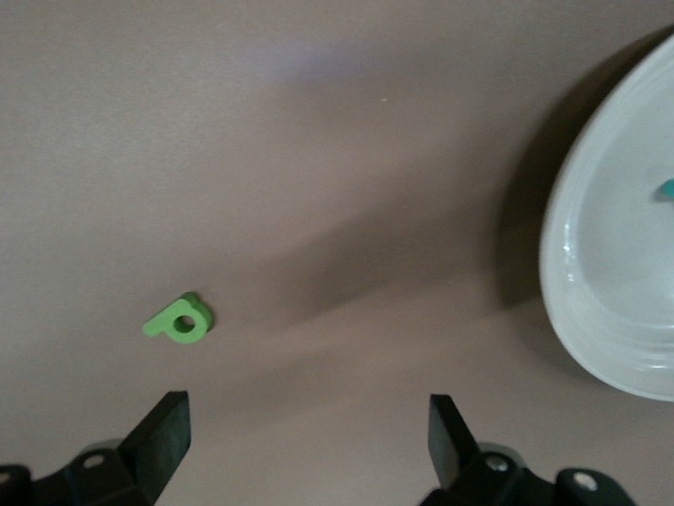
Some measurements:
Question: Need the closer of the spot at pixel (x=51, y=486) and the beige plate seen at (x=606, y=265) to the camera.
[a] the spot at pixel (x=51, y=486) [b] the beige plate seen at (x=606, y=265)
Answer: [a] the spot at pixel (x=51, y=486)

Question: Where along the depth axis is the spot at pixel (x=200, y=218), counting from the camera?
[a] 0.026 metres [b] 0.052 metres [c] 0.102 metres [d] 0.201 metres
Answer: [d] 0.201 metres

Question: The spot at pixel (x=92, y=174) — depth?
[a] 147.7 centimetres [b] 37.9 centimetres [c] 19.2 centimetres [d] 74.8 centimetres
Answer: [c] 19.2 centimetres

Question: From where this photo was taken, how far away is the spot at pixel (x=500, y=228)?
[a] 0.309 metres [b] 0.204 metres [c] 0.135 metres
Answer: [b] 0.204 metres

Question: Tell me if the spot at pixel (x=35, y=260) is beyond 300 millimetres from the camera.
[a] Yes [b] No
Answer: [b] No

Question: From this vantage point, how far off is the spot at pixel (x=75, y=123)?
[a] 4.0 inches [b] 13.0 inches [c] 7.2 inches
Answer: [c] 7.2 inches

